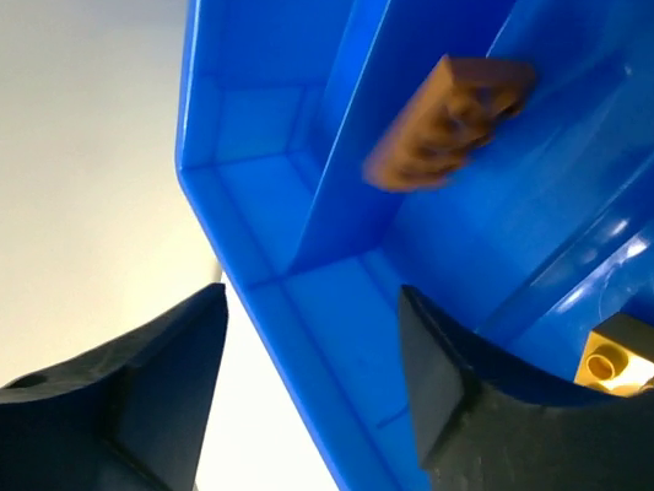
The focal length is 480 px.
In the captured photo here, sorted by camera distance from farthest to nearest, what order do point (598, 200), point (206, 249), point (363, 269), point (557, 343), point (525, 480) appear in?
point (206, 249) > point (363, 269) > point (557, 343) > point (598, 200) > point (525, 480)

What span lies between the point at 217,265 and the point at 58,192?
0.194 m

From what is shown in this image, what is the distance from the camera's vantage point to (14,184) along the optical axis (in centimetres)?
29.5

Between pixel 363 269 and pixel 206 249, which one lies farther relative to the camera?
pixel 206 249

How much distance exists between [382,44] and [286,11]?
0.084m

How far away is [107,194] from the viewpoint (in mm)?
340

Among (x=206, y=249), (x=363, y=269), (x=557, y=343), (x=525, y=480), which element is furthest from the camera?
(x=206, y=249)

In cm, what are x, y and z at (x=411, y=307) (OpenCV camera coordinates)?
(2.2, 1.6, 12.3)

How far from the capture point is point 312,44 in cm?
23.6

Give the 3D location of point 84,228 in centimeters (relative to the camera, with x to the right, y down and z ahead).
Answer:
(-17.9, -1.2, 35.4)

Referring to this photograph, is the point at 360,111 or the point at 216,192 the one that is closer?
the point at 360,111

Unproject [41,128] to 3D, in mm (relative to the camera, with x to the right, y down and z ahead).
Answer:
(-165, -68, 275)

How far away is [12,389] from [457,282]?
182 millimetres

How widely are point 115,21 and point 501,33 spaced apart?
0.197 metres

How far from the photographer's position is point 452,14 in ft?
0.504

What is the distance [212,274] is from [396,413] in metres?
0.330

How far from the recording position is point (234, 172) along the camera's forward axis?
0.268 m

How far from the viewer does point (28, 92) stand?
0.256 metres

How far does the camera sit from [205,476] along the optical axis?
818 mm

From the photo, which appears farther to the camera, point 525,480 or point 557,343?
point 557,343

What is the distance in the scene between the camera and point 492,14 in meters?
0.162

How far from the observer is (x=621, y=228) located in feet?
0.503

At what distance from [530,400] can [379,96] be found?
0.128 metres
